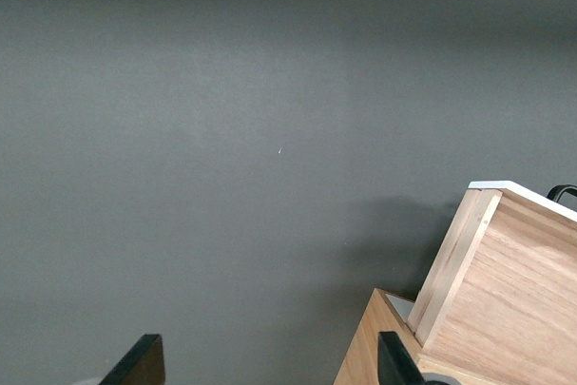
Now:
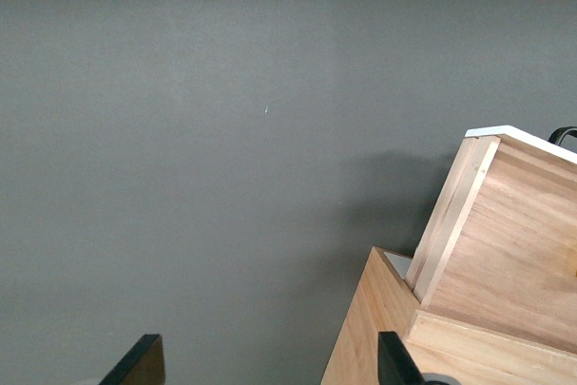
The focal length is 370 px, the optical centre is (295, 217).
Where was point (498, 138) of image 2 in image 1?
[500, 192]
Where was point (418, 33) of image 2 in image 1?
[426, 90]
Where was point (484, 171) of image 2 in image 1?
[486, 222]
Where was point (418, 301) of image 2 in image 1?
[420, 345]
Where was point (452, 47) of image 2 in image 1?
[457, 104]
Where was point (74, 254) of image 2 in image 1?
[81, 278]
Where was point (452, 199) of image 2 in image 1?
[456, 246]
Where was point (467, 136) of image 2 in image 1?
[470, 187]
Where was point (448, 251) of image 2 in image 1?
[450, 297]
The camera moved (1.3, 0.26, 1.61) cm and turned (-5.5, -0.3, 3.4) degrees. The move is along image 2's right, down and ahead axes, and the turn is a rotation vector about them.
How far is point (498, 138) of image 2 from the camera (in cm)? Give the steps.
Same point in image 1: (500, 192)
Lens distortion: small
Without the rotation = (500, 192) rotated by (5.5, 0.3, -3.4) degrees = (502, 143)
Parallax in y = 143 − 138 = 5 px, too small to triangulate
Estimated depth ≈ 36.2 cm
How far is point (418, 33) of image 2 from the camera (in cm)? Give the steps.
Same point in image 1: (426, 90)
Lens distortion: small
Without the rotation = (426, 90) rotated by (5.5, 0.3, -3.4) degrees = (424, 40)
Parallax in y = 40 − 33 = 7 px, too small to triangulate
Estimated depth ≈ 48.4 cm
